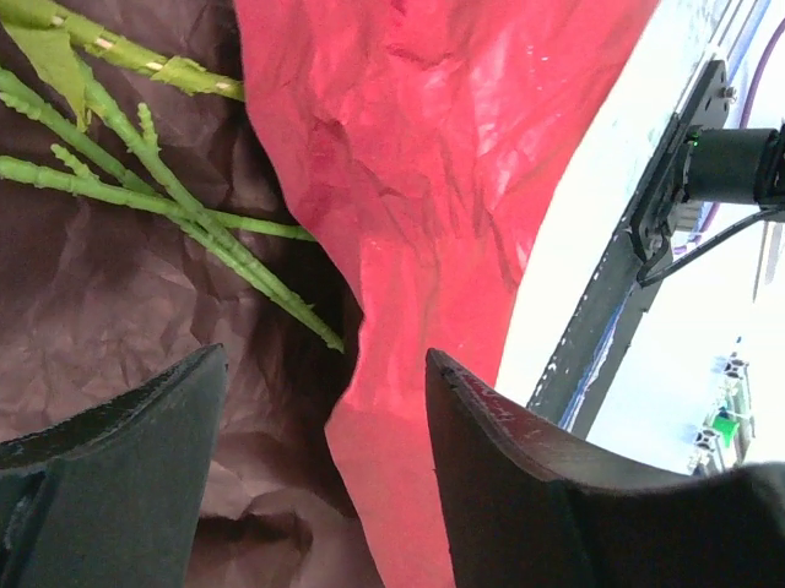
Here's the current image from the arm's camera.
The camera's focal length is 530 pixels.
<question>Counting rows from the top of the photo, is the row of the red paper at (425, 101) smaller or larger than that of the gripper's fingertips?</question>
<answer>Smaller</answer>
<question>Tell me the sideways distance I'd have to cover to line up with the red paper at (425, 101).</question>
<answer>Right 3.9 cm</answer>
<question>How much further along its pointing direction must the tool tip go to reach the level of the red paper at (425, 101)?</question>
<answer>Approx. 13.1 cm</answer>
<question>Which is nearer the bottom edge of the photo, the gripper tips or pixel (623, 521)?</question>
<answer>Pixel (623, 521)</answer>
